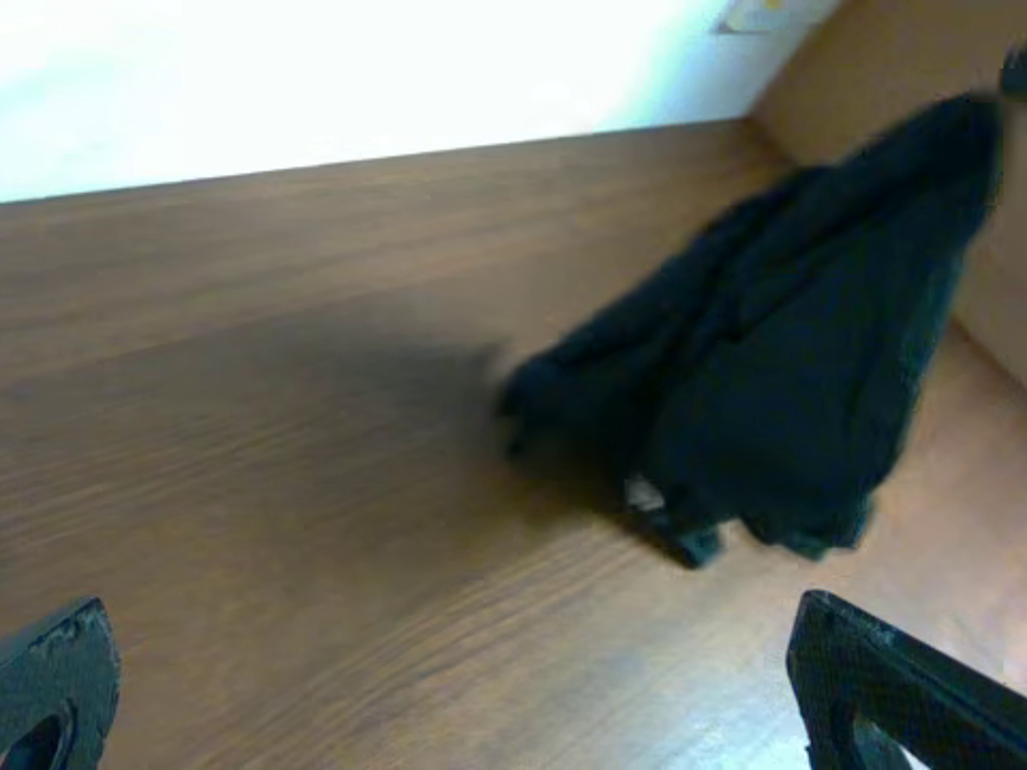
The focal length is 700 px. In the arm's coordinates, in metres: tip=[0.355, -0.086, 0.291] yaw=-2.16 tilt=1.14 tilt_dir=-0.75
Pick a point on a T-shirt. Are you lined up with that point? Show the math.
T-shirt: at (777, 386)
Where the gripper would land, going straight down: below the picture
Gap right in the picture ~ 0.211 m
Gap up in the picture ~ 0.183 m
Picture right, in the arm's axes = (cos(yaw), sin(yaw)) = (cos(-2.16), sin(-2.16)) = (-0.556, -0.831)
Picture up, in the arm's axes = (-sin(yaw), cos(yaw)) = (0.831, -0.556)
Move = gap right * picture right + gap up * picture up = 0.211 * (-0.556, -0.831) + 0.183 * (0.831, -0.556) = (0.035, -0.277) m
Target = tip + move = (0.355, -0.086) + (0.035, -0.277) = (0.390, -0.363) m
Length of the move = sqrt(0.035**2 + (-0.277)**2) = 0.279 m
Lined up (within 0.02 m)? 0.279 >= 0.02, so no
